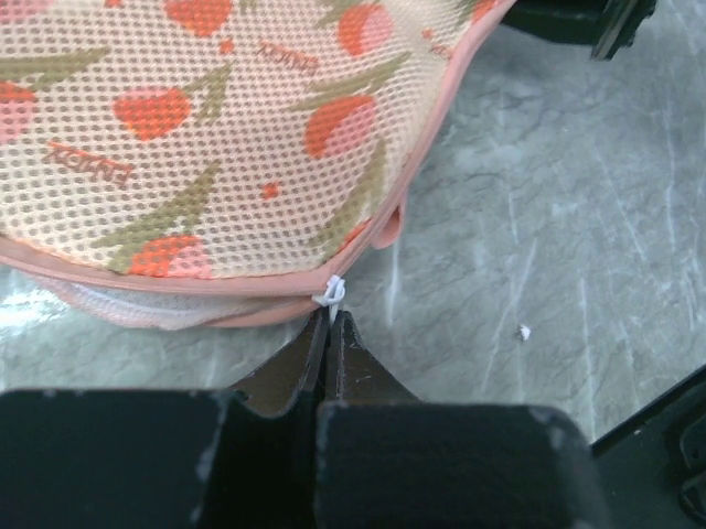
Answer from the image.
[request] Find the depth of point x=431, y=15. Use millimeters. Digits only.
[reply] 179
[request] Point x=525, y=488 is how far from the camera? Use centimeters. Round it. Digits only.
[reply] 3
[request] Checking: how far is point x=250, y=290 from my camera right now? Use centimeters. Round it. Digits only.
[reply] 13
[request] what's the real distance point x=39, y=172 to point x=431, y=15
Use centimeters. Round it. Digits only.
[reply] 16
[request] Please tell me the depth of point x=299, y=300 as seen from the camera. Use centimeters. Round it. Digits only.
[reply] 14
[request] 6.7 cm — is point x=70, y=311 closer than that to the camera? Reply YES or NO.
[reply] NO
